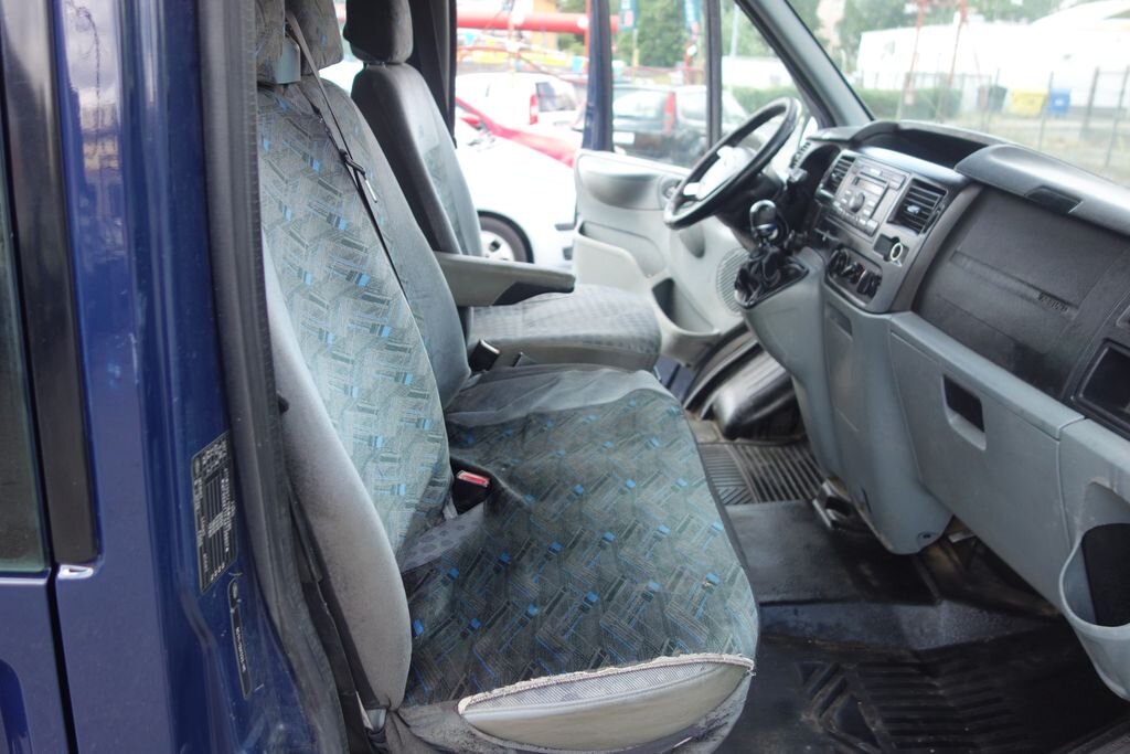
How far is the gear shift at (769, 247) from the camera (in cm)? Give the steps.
Edges: (769, 199), (748, 309)
Physical size ~ 21.2 cm
Apparent size = sqrt((769 - 748)**2 + (309 - 199)**2) = 112 px
Focal length ~ 880 px
Distance from the camera = focal length * physical size / apparent size = 880 * 21.2 / 112 = 166.6 cm
